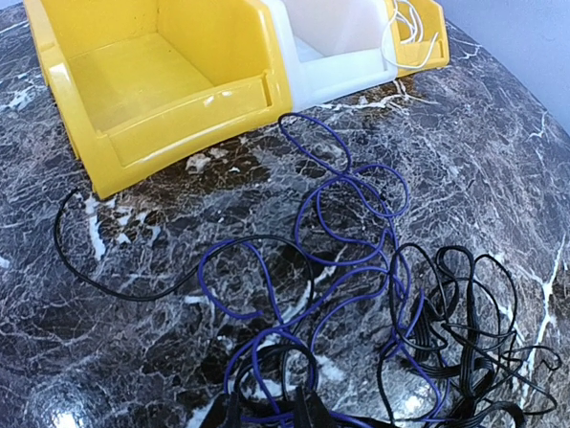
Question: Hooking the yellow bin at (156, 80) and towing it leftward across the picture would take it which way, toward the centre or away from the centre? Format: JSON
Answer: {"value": "away from the centre"}

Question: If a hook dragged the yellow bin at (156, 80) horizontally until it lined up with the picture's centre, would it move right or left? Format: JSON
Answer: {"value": "right"}

